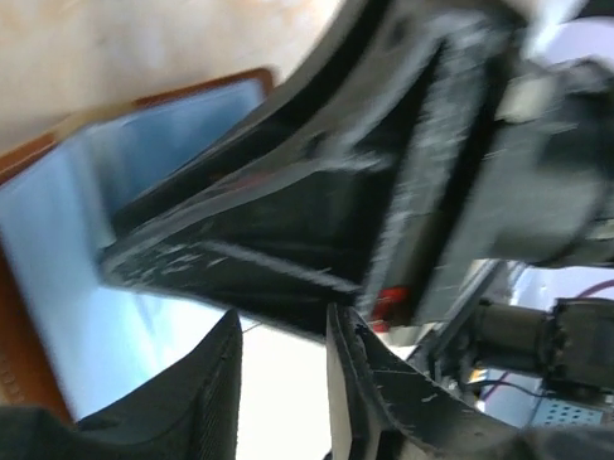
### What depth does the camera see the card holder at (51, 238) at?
The depth is 16.2 cm.

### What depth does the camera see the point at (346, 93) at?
The depth is 13.5 cm.

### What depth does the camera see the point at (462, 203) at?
The depth is 13.6 cm.

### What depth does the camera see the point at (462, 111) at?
The depth is 12.3 cm.

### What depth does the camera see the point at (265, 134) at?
The depth is 16.9 cm.

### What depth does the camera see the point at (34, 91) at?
The depth is 16.3 cm.

